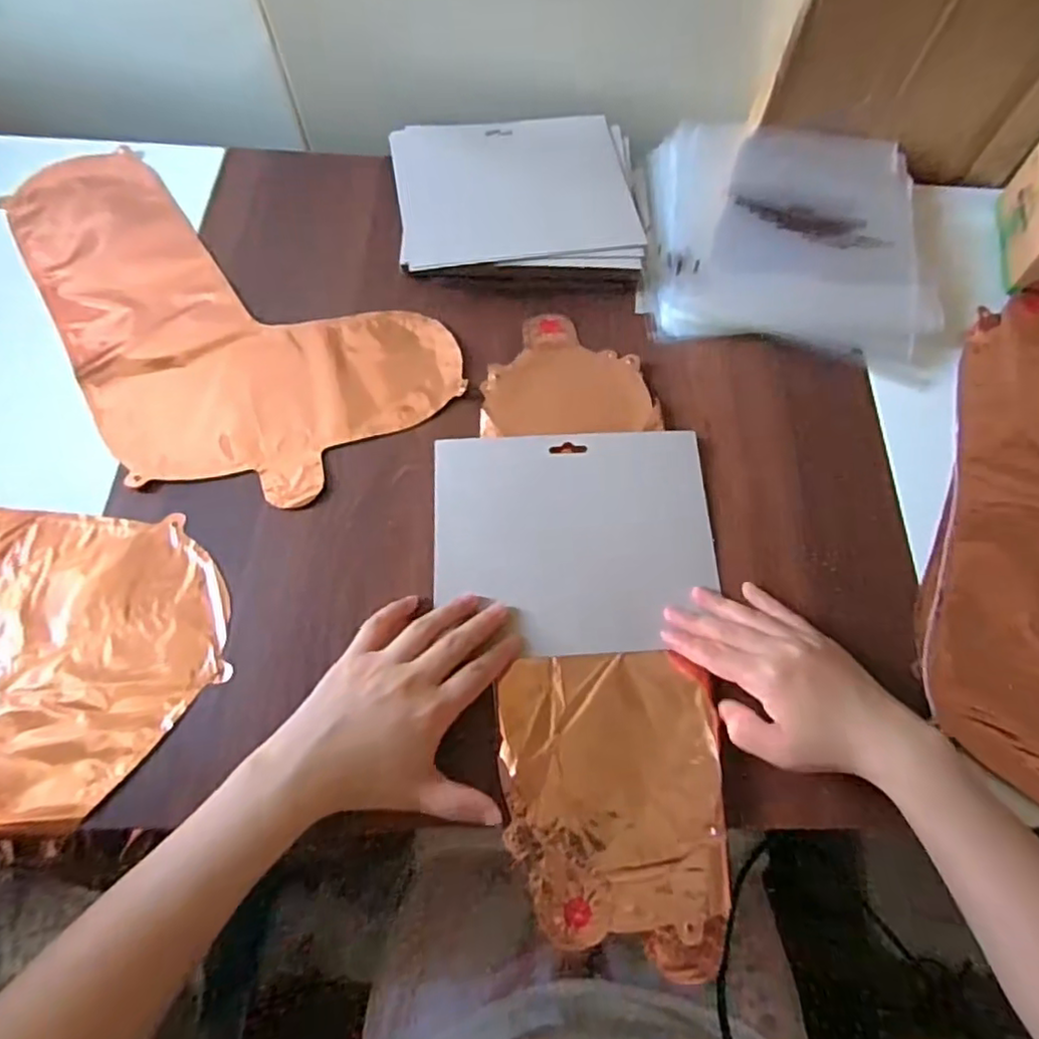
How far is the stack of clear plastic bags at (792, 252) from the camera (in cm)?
56.1
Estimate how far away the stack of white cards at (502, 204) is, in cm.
56.4
